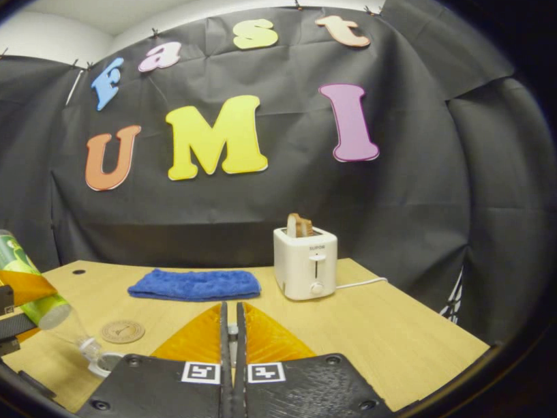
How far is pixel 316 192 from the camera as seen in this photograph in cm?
63.8

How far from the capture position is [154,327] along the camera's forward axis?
1.016ft

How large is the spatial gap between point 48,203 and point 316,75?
1285 millimetres

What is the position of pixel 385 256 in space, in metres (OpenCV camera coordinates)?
(0.349, 0.168, 0.629)

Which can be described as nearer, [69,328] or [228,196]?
[69,328]

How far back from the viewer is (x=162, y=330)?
0.305 m

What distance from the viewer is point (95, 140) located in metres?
0.664

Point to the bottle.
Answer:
[9,251]

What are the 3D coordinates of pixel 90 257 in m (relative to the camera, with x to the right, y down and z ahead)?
(-0.797, 0.249, 0.668)

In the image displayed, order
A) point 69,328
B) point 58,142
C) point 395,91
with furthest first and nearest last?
point 58,142 > point 395,91 > point 69,328

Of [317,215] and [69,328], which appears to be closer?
[69,328]

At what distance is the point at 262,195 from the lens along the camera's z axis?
2.127ft

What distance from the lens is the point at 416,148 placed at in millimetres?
573

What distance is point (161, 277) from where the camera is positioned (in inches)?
20.62

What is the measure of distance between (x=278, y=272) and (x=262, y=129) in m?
0.480

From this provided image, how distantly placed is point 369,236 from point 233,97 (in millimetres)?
680

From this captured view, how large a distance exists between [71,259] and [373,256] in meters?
1.233

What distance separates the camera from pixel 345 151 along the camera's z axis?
23.62 inches
